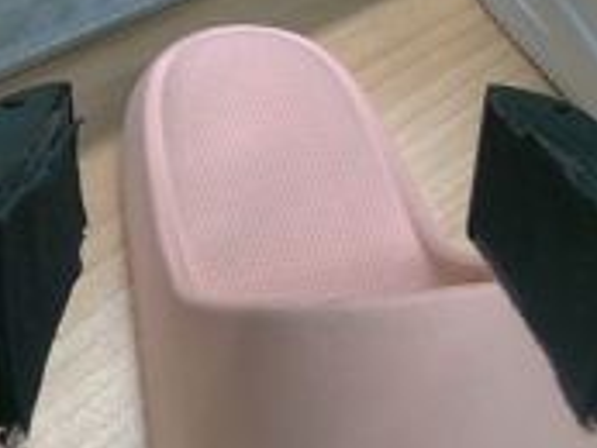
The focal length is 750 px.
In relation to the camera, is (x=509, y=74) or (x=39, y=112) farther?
(x=509, y=74)

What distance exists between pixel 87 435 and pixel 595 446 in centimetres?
12.6

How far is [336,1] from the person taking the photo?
0.323 m

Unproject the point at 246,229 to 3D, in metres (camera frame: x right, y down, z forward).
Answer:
(-0.016, 0.001, 0.219)

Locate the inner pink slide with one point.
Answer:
(312, 308)

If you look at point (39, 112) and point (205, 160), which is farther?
point (205, 160)

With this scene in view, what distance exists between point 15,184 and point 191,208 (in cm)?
13.6

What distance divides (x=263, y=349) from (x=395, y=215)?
86 mm

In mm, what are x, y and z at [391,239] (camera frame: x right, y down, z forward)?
(27, 4, 229)

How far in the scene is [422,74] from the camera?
30.9 centimetres

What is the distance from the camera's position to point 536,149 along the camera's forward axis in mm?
96

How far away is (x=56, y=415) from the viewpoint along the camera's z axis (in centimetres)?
20.6

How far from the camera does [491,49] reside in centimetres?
32.7

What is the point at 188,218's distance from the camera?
0.703 ft

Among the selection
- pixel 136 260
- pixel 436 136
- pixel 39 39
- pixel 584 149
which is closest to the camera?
pixel 584 149

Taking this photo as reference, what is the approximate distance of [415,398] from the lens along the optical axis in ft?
0.494

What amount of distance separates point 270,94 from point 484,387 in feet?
0.424

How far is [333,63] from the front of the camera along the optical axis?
26.2 centimetres
